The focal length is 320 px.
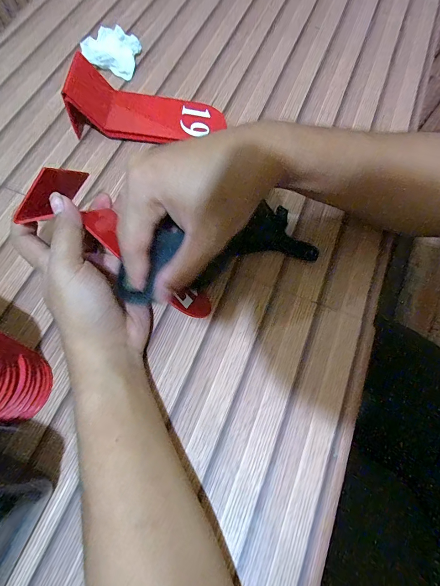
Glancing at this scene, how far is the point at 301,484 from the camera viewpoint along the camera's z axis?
0.247 meters

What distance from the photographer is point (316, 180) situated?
9.49 inches

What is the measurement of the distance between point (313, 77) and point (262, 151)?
0.298 metres

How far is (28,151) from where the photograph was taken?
358mm

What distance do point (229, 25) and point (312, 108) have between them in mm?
180

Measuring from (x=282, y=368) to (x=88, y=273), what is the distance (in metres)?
0.174

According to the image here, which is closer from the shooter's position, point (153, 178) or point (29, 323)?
point (153, 178)

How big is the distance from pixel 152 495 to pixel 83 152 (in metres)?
0.338

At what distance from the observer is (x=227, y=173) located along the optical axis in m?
0.202

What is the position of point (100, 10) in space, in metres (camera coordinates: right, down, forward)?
(-0.169, -0.399, 0.455)

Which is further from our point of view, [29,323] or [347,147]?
[29,323]

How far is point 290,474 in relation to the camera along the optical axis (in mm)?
250

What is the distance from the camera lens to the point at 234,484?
0.806 ft

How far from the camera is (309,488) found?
0.810 feet

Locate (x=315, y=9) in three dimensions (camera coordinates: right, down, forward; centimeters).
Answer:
(13.3, -39.5, 44.8)

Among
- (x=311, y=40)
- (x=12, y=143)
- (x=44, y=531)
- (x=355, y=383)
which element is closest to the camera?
(x=44, y=531)

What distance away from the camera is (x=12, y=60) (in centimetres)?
40.3

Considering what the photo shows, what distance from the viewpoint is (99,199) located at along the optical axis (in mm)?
293

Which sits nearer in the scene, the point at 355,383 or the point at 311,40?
the point at 355,383

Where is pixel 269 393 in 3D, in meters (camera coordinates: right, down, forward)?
(0.041, 0.084, 0.270)

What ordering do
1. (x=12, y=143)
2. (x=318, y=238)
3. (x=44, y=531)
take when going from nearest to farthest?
(x=44, y=531), (x=318, y=238), (x=12, y=143)

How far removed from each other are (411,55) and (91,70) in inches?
15.87

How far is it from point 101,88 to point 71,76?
3.0 centimetres
